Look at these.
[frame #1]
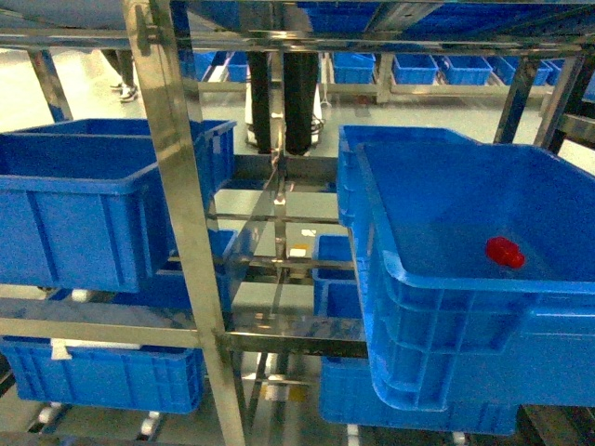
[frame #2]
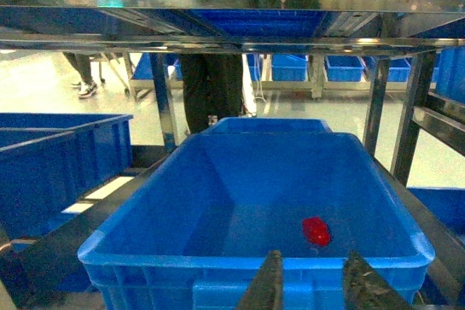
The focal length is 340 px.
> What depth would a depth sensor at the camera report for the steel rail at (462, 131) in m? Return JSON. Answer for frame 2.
{"answer_m": 0.758}
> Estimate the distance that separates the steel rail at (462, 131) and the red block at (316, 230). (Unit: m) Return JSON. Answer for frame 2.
{"answer_m": 0.425}
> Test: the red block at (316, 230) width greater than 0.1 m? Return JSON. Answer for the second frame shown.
{"answer": false}
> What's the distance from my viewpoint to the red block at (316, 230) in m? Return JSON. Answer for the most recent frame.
{"answer_m": 0.606}
